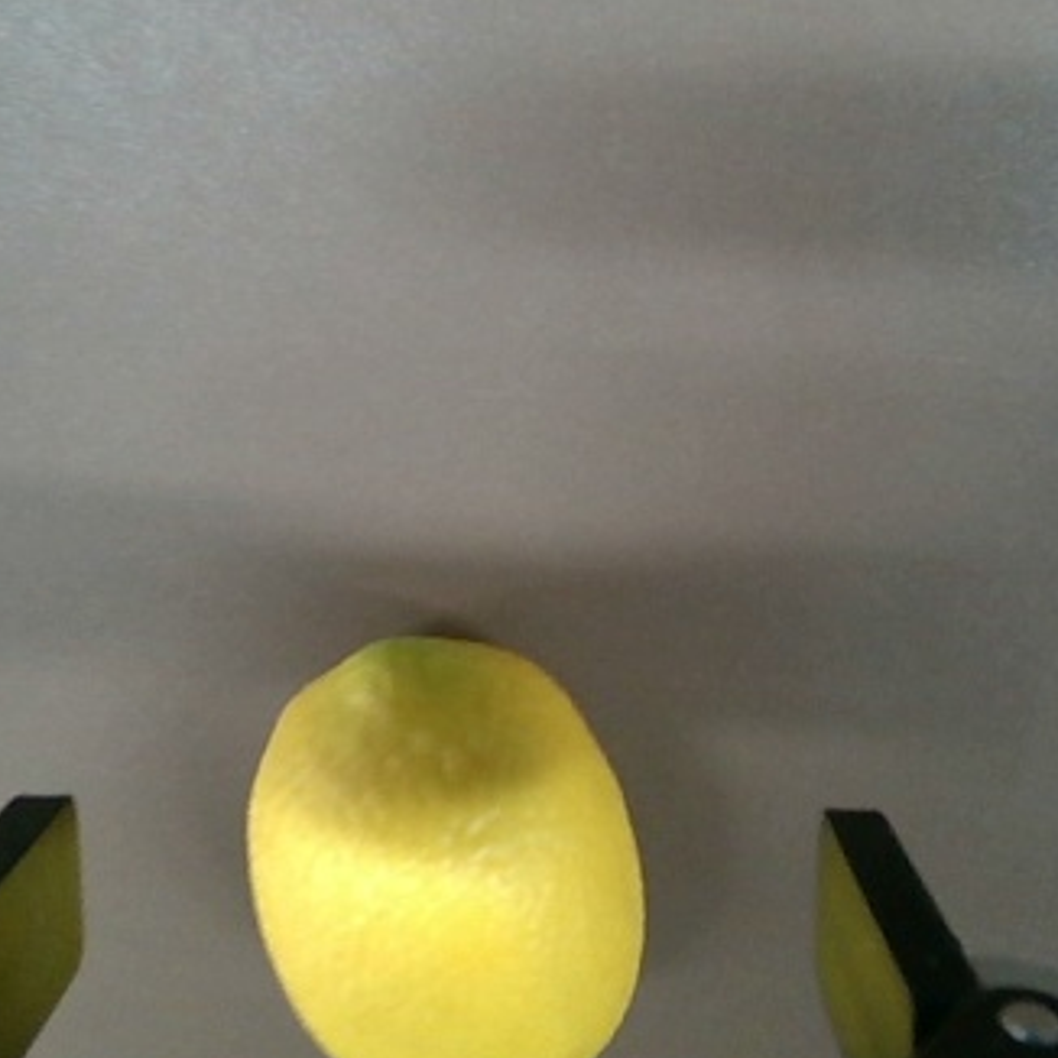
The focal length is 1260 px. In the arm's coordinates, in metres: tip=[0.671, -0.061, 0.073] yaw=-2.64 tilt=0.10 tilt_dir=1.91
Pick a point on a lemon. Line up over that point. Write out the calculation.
Lemon: pixel (449, 877)
Where the gripper would land: (462, 782)
Error right in the picture ~ -0.002 m
Error up in the picture ~ -0.012 m
Picture right, in the arm's axes = (cos(yaw), sin(yaw)) = (cos(-2.64), sin(-2.64)) = (-0.877, -0.481)
Picture up, in the arm's axes = (-sin(yaw), cos(yaw)) = (0.481, -0.877)
Move = error right * picture right + error up * picture up = -0.002 * (-0.877, -0.481) + (-0.012) * (0.481, -0.877) = (-0.004, 0.011) m
Goal = tip + move = (0.671, -0.061) + (-0.004, 0.011) = (0.667, -0.050) m
Length of the move = sqrt((-0.004)**2 + 0.011**2) = 0.012 m
Lined up before moving (within 0.02 m)? 0.012 < 0.02, so yes
